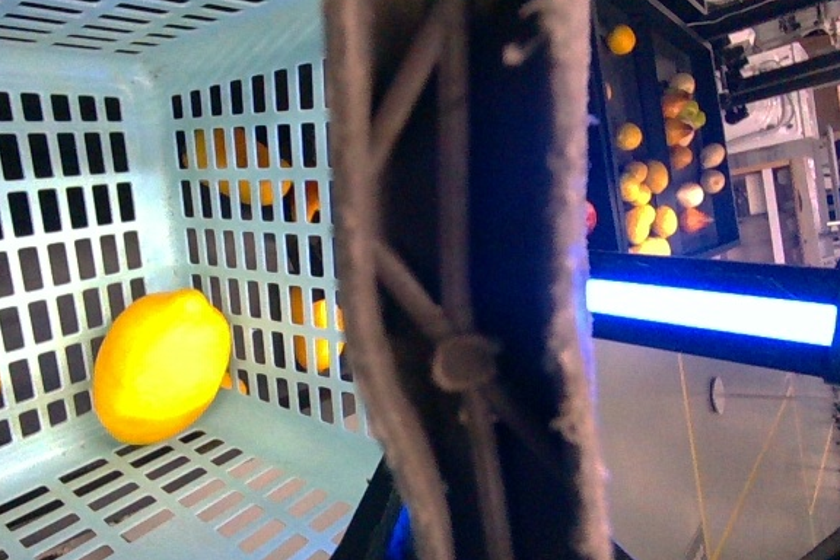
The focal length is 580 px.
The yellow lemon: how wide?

8.1cm

